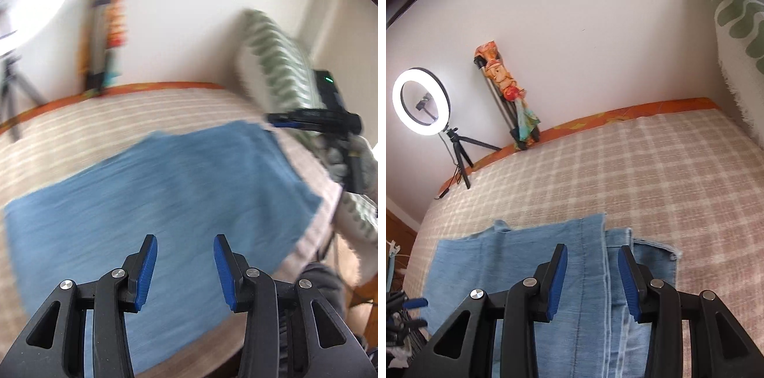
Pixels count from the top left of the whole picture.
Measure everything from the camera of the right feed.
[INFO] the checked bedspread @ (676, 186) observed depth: 9 inches.
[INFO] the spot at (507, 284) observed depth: 8 inches.
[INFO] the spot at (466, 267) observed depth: 11 inches.
